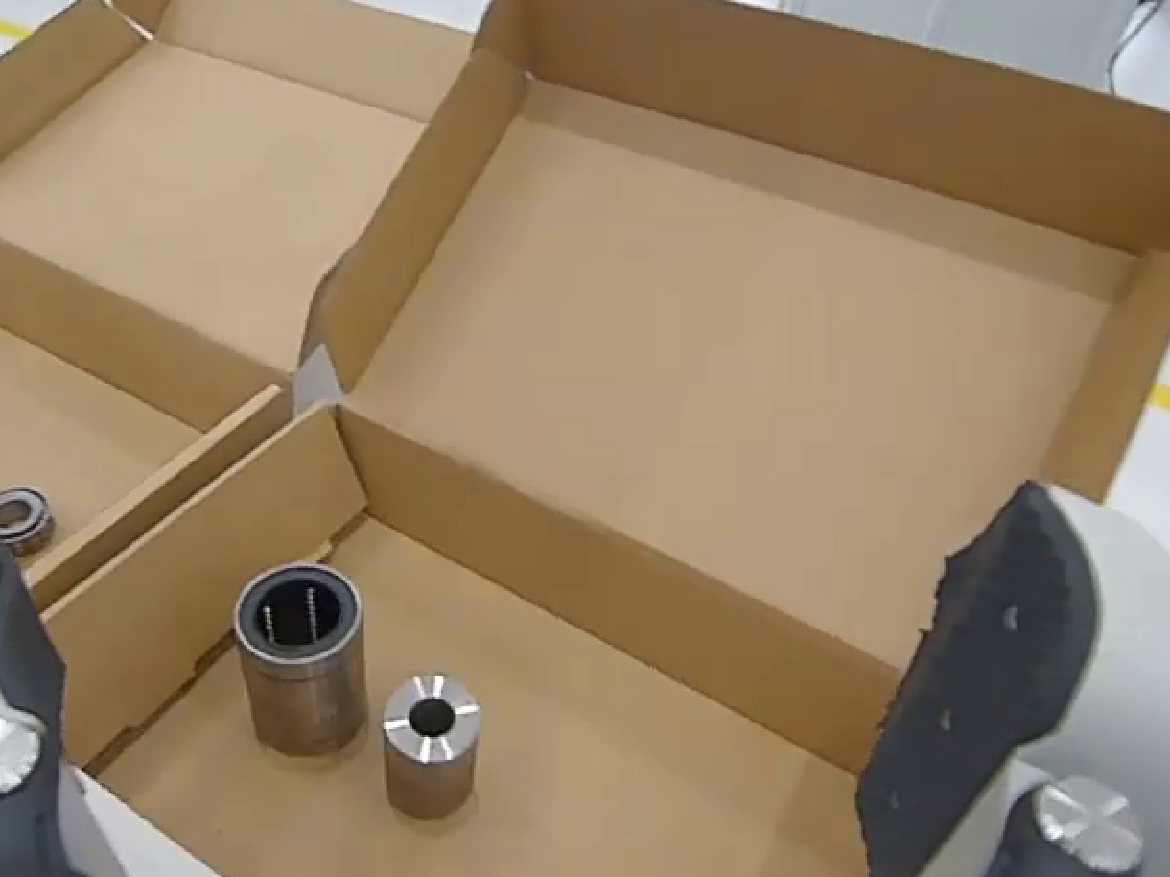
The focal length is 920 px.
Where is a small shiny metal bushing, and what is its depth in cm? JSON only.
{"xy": [428, 720], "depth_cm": 36.3}
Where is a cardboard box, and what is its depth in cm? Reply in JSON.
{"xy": [156, 171], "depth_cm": 57.8}
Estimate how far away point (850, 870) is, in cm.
36.4
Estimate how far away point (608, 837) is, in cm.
37.1
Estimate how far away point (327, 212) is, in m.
0.54
